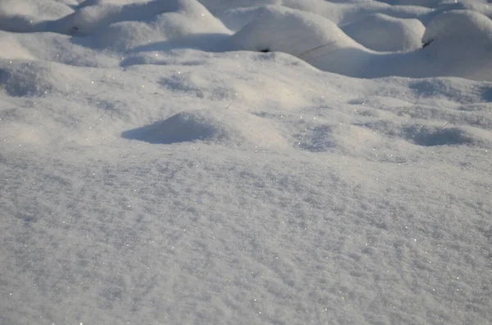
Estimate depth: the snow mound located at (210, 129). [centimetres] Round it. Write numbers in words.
one hundred fifty-three centimetres
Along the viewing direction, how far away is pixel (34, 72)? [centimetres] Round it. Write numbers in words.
one hundred seventy-six centimetres
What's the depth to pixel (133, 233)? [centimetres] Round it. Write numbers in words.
one hundred twenty-four centimetres
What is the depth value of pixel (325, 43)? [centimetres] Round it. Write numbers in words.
two hundred sixteen centimetres
